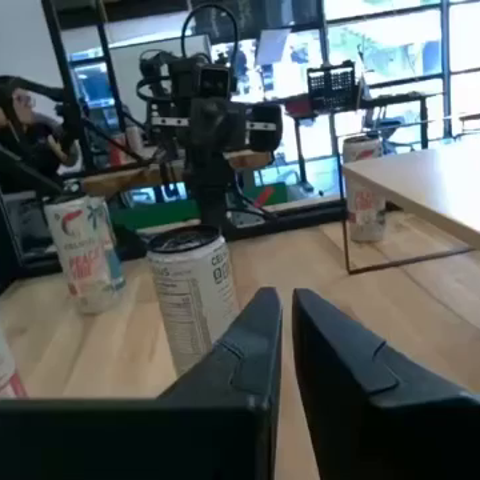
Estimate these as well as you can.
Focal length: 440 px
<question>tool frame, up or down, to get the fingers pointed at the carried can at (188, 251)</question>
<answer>down</answer>
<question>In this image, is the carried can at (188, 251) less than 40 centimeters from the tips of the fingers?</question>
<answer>yes</answer>
